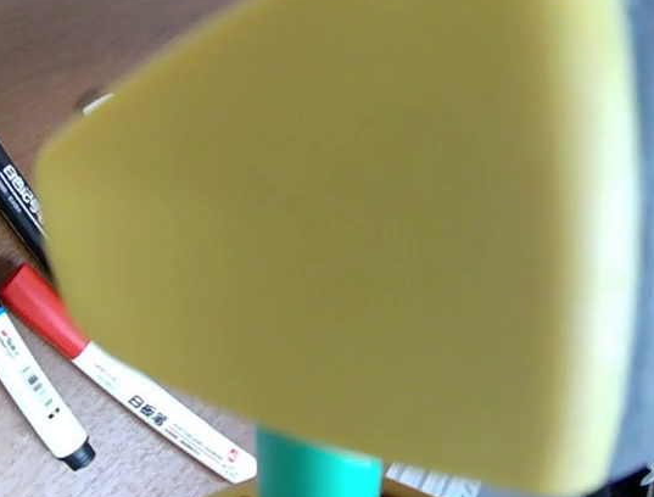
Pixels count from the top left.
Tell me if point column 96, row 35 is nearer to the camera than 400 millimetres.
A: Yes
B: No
A
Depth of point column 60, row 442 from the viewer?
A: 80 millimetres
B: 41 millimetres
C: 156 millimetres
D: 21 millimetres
C
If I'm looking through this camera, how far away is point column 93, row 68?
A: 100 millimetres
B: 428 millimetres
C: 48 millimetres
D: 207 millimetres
D
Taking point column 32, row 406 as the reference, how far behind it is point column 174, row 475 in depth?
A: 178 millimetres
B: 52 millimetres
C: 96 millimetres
B
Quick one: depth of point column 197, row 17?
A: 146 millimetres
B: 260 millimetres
B
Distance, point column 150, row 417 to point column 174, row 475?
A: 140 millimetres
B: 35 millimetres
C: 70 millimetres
B
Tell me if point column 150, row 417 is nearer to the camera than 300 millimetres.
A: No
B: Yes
B
